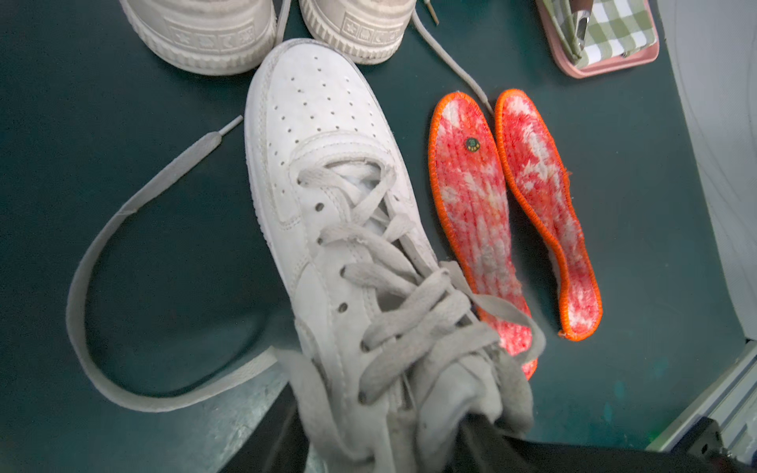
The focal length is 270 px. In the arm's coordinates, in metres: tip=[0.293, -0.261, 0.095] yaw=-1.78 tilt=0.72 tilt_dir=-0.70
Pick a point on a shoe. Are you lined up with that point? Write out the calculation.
Shoe: at (211, 36)
Where the gripper would land if lowered straight down: (375, 381)
Error right in the picture ≈ -0.070 m
Error up in the picture ≈ 0.147 m
Picture right, in the arm's axes = (cos(yaw), sin(yaw)) = (cos(-1.78), sin(-1.78)) = (-0.208, -0.978)
Picture up, in the arm's axes = (-sin(yaw), cos(yaw)) = (0.978, -0.208)
Move = error right * picture right + error up * picture up = -0.070 * (-0.208, -0.978) + 0.147 * (0.978, -0.208) = (0.158, 0.038) m
New position = tip + move = (0.293, -0.261) + (0.158, 0.038) = (0.451, -0.223) m
Distance to move = sqrt(0.158^2 + 0.038^2) = 0.163 m
Lined up (within 0.02 m)? 0.163 >= 0.02, so no
